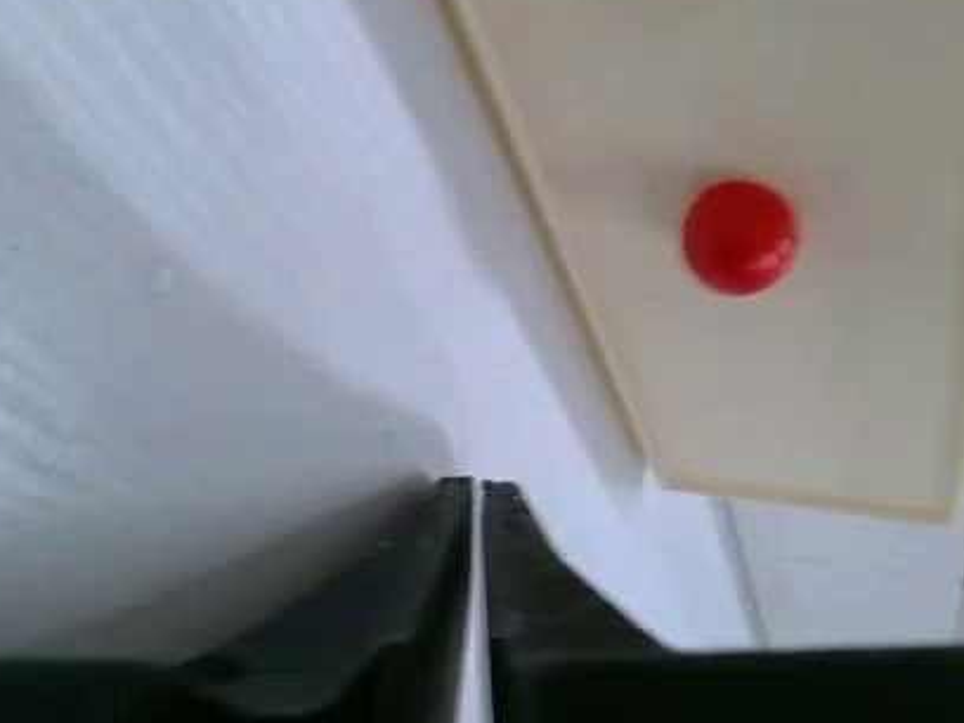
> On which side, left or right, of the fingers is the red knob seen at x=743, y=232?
Right
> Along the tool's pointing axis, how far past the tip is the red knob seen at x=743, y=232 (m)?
0.033 meters
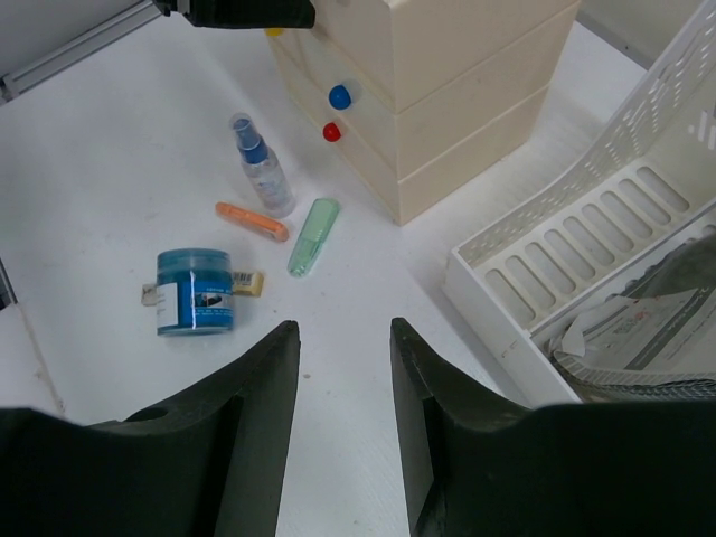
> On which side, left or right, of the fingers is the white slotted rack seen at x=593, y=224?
Right
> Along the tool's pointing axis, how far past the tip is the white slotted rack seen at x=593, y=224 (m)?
0.222 meters
